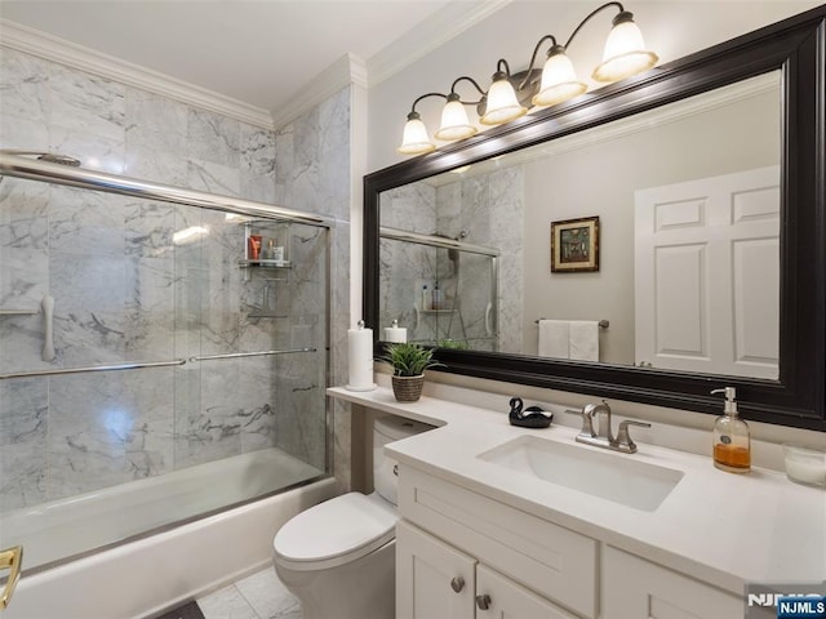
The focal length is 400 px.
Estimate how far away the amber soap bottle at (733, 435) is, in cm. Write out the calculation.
Endpoints: (730, 386), (732, 472)
True size ≈ 20.4 cm
Size in the image = √((732 − 730)² + (472 − 386)²) = 86 px
Distance from the camera = focal length × true size ÷ size in the image = 400 × 20.4 ÷ 86 = 94.9 cm
